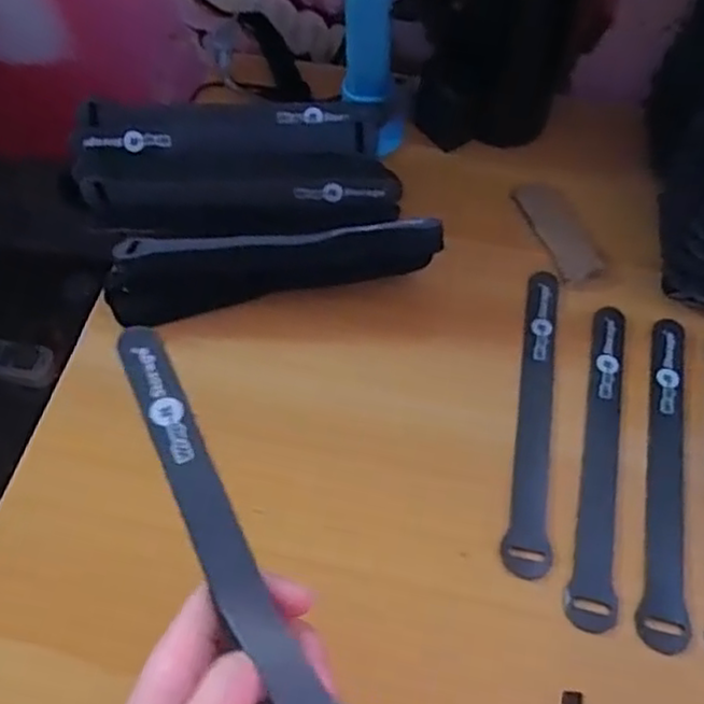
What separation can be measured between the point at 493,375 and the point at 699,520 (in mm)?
142

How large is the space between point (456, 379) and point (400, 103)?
0.233 m

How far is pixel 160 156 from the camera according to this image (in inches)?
19.55

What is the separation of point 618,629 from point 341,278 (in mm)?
269

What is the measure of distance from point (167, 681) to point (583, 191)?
0.443 m

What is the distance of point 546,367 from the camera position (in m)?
0.457

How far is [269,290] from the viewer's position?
0.493 m

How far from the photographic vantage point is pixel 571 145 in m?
0.583

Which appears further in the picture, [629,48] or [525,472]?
[629,48]

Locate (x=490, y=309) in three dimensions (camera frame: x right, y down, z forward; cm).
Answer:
(9.3, -2.9, 48.6)

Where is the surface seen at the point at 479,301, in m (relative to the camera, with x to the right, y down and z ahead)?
(0.087, -0.034, 0.489)

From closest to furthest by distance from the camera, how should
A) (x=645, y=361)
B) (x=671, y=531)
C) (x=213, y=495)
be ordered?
(x=213, y=495), (x=671, y=531), (x=645, y=361)

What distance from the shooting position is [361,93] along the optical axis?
0.556m

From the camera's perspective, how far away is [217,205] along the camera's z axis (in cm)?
48.8

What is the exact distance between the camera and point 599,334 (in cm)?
47.1

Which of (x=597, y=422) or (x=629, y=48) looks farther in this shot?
(x=629, y=48)

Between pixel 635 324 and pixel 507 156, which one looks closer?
pixel 635 324

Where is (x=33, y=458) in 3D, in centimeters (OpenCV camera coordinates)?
(-18.7, 6.2, 42.4)

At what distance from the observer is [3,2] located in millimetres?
688

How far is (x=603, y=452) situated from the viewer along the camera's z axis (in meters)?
0.424

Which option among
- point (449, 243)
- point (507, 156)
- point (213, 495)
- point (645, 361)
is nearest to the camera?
point (213, 495)

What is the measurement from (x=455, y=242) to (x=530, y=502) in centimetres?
19.7

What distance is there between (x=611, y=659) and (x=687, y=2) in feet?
1.581
